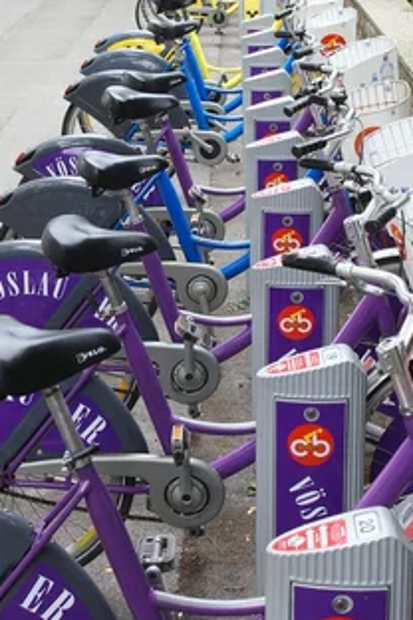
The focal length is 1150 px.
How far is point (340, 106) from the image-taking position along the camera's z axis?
364 centimetres

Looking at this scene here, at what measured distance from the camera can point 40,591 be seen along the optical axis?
2.41 meters

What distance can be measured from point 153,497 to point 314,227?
1.01m

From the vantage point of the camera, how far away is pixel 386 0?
869 cm

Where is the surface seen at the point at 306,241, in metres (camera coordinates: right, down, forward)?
(0.32, -0.22, 3.68)

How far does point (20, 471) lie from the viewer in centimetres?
320

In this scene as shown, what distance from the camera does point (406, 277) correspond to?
2947mm

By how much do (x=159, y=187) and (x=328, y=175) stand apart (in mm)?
1200

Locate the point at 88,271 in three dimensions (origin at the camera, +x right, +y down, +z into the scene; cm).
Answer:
(-28, -9, 272)

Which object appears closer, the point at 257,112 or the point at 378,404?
the point at 378,404

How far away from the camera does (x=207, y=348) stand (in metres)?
4.14

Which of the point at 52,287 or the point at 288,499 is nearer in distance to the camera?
the point at 288,499

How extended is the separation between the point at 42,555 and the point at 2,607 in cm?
14

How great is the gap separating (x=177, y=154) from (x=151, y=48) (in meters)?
1.91

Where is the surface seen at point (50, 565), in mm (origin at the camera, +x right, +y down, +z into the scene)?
(-320, 522, 2405)

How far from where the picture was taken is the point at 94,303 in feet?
11.7

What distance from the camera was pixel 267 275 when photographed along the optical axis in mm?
3338

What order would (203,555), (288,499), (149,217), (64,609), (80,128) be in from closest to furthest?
(64,609)
(288,499)
(203,555)
(149,217)
(80,128)

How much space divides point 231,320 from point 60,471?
114 centimetres

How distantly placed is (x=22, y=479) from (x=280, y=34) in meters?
2.54

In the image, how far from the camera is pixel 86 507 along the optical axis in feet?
8.03

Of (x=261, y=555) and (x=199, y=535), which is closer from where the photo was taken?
(x=261, y=555)

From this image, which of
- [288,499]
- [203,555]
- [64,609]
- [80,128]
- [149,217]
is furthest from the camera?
[80,128]
